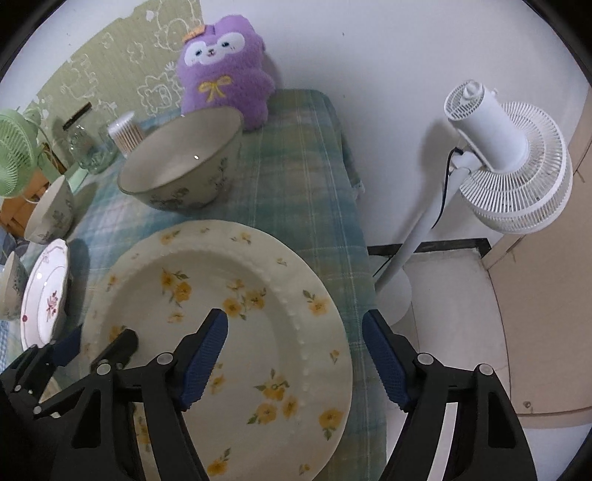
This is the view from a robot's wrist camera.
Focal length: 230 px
point x=105, y=270 minus the yellow plate at x=237, y=307 depth ... 41 millimetres
point x=292, y=448 range from camera ... 85 millimetres
distance from camera to the cloth at x=296, y=178 ... 215 millimetres
camera range to point x=438, y=195 ... 386 millimetres
point x=388, y=181 camera depth ... 563 millimetres
